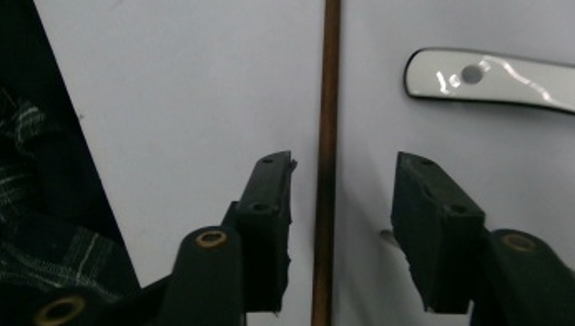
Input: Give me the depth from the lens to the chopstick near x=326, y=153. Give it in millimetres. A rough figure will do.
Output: around 122 millimeters
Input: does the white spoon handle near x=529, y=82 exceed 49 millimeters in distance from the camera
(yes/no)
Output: yes
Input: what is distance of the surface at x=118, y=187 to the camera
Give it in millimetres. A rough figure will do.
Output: around 134 millimeters
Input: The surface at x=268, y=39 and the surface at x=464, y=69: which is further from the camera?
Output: the surface at x=268, y=39
